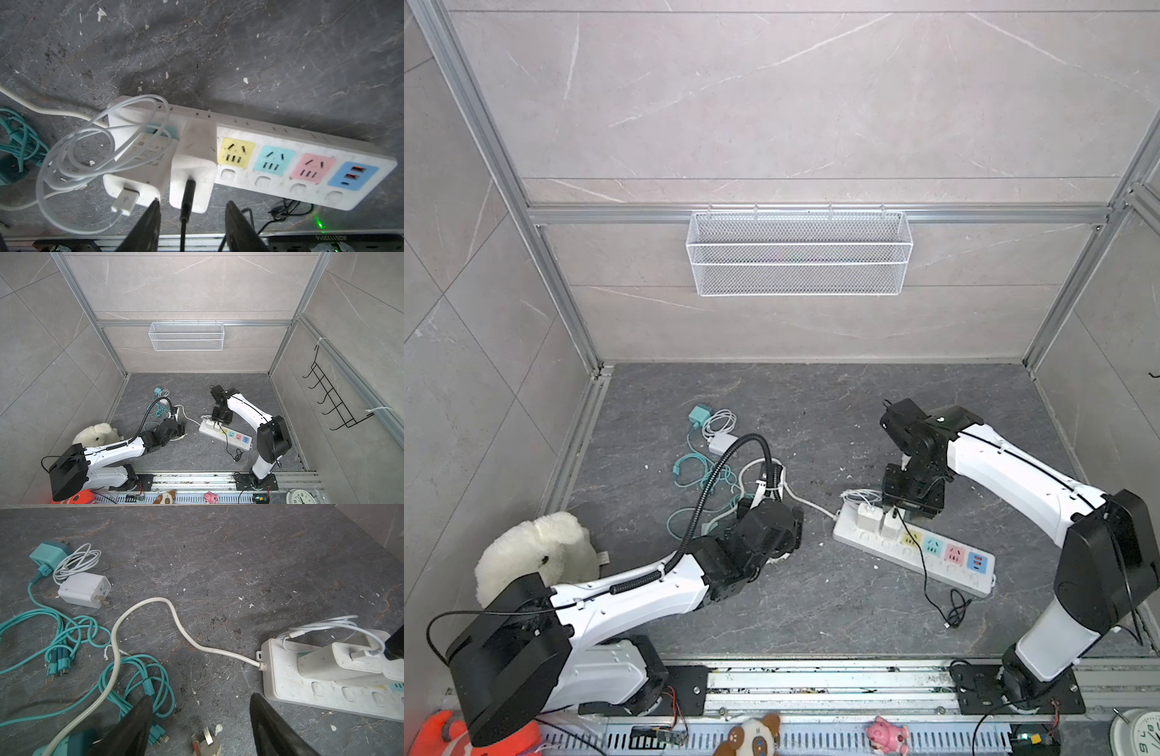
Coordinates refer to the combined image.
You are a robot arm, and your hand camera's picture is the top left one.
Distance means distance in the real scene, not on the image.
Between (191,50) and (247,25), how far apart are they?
2.19 inches

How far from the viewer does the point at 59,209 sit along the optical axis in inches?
11.89

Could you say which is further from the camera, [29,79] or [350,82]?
[29,79]

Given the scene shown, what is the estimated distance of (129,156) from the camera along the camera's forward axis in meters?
0.12

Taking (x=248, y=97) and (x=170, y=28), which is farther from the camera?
(x=248, y=97)

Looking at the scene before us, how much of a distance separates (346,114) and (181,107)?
0.592ft

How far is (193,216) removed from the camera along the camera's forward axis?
0.862 feet

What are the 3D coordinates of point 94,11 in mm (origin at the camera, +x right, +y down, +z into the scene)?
(-96, -103, 136)

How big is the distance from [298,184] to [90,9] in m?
0.28

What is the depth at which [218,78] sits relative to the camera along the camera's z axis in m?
0.15

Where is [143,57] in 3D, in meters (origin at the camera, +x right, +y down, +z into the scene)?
(-0.053, -0.068, 0.149)

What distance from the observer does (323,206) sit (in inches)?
8.57

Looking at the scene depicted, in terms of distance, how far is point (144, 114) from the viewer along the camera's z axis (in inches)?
5.82

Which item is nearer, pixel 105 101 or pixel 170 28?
pixel 170 28

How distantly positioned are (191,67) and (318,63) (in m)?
0.12

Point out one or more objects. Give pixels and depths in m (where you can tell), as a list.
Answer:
- white power strip [272,130]: 0.149 m
- coiled white cable [122,168]

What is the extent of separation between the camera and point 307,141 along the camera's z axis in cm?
14.2

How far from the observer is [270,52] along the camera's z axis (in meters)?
0.14
